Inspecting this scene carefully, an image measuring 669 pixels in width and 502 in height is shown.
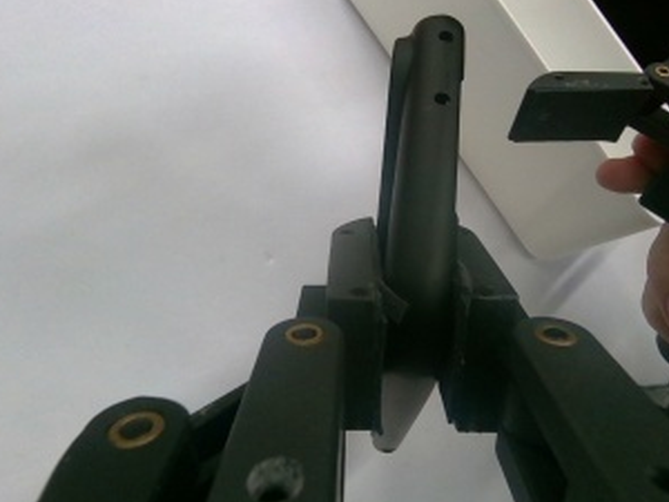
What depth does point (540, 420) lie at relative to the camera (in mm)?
61

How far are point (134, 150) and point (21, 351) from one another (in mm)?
108

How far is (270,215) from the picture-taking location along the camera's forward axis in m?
0.270

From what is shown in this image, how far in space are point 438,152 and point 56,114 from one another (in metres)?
0.218

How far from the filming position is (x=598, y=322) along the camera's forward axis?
354 mm

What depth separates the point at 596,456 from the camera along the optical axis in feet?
0.160

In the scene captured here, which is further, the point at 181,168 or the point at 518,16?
the point at 518,16

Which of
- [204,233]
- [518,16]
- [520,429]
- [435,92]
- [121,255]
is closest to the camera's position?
[520,429]

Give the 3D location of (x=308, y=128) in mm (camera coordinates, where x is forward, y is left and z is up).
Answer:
(301, 16, 76)

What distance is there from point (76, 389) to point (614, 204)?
292mm

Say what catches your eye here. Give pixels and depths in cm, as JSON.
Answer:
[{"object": "case", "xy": [420, 188], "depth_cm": 9.3}]

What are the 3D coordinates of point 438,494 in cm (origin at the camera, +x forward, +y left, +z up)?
(25.7, -5.6, -13.1)

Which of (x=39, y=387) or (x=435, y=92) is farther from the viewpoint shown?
(x=39, y=387)

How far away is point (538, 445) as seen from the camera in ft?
0.222

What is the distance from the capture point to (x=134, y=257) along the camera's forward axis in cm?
23.2

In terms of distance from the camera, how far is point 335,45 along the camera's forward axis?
0.333 metres

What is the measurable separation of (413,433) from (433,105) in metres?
0.211

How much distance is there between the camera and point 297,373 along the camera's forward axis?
0.065 metres
